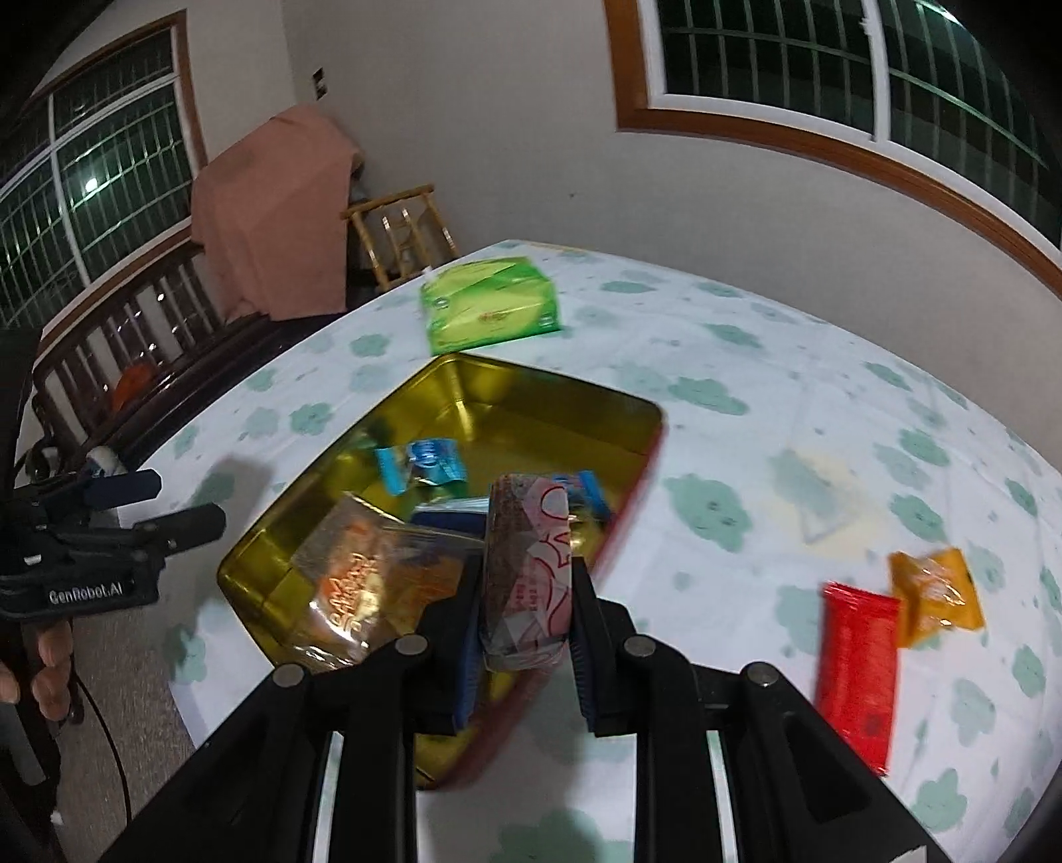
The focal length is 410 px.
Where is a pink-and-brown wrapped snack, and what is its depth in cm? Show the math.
Pixel: (528, 565)
Edges: (484, 571), (571, 575)
Span in the image = √((571 - 484)² + (575 - 571)²) = 87 px
Actual span ≈ 2.3 cm
Distance from the camera = focal length × actual span / span in the image = 410 × 2.3 / 87 = 10.8 cm
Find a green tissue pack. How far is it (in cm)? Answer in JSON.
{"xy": [492, 306], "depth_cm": 37.3}
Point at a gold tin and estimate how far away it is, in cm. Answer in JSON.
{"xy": [551, 392], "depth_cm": 27.7}
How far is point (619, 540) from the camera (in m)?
0.23
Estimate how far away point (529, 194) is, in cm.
124.5
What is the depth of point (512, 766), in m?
0.15
